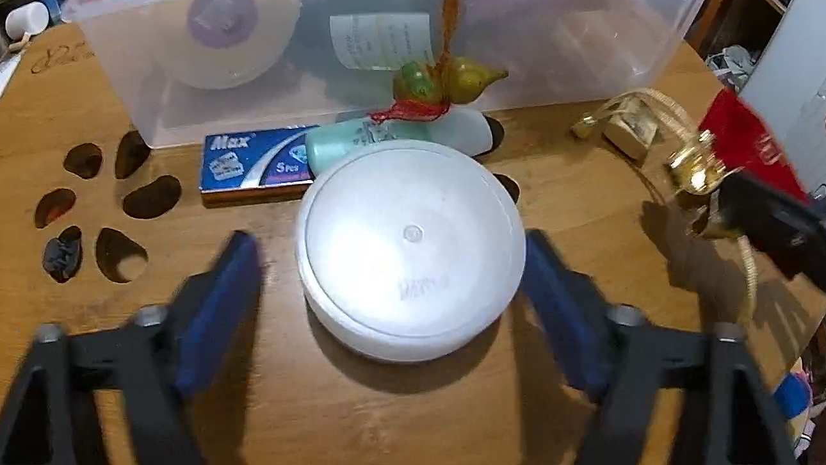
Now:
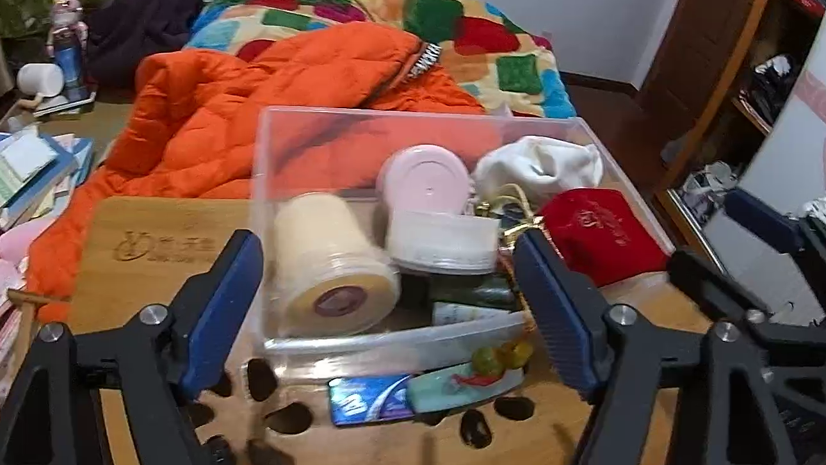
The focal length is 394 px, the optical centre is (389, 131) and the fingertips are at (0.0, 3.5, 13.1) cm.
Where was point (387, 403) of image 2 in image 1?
[275, 163]
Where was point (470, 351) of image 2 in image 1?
[393, 77]
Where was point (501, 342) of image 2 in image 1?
[437, 58]
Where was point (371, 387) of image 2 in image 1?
[257, 143]
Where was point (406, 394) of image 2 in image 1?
[304, 151]
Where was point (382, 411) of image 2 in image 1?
[266, 174]
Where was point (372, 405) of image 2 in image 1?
[254, 165]
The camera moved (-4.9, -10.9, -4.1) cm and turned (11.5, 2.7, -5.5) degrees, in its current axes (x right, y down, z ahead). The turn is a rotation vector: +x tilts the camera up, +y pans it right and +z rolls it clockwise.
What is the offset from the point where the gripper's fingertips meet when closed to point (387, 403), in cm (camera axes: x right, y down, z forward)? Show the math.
In image 1: (275, 163)
Lens distortion: too large to triangulate
Estimated depth: about 17.2 cm
Right of the camera: about -0.1 cm
Down from the camera: about 14.4 cm
Offset = (right, down, depth) - fingertips = (-0.1, 14.4, 17.2) - (0.0, 3.5, 13.1) = (-0.1, 10.9, 4.1) cm
Between the fingers? no
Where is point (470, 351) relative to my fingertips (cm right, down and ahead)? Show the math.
In image 1: (393, 77)
Lens distortion: too large to triangulate
Estimated depth: about 17.8 cm
Right of the camera: about 4.2 cm
Down from the camera: about 11.4 cm
Offset = (right, down, depth) - fingertips = (4.2, 11.4, 17.8) - (0.0, 3.5, 13.1) = (4.2, 7.9, 4.7) cm
Between the fingers? no
